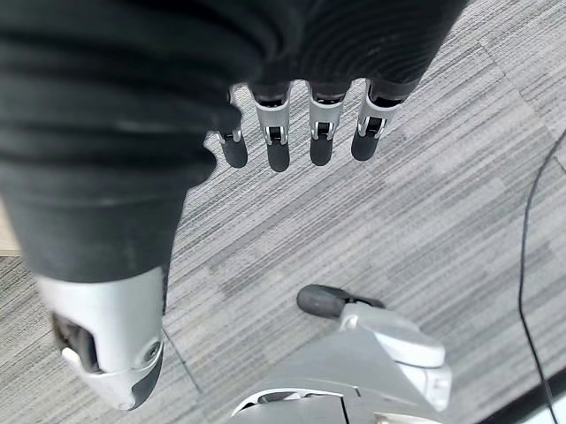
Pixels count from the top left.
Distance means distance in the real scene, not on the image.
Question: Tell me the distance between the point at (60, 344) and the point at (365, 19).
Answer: 117 mm

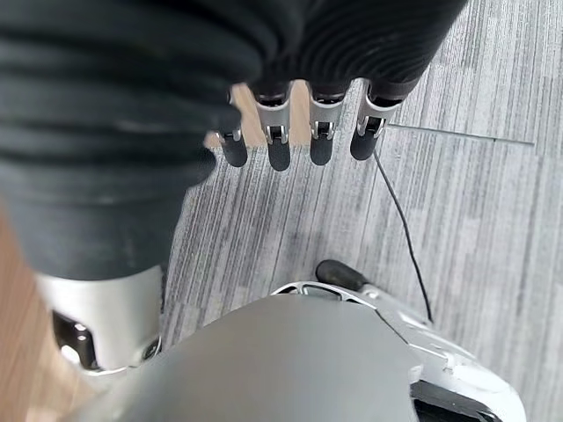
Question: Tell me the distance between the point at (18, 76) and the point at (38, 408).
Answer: 834 mm

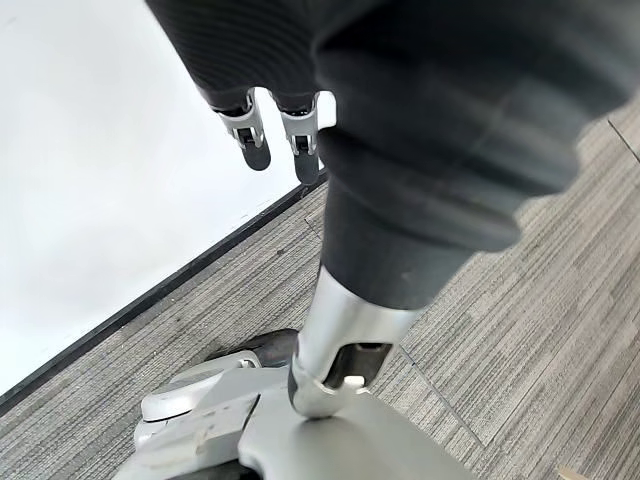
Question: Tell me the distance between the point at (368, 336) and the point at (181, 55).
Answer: 88 mm

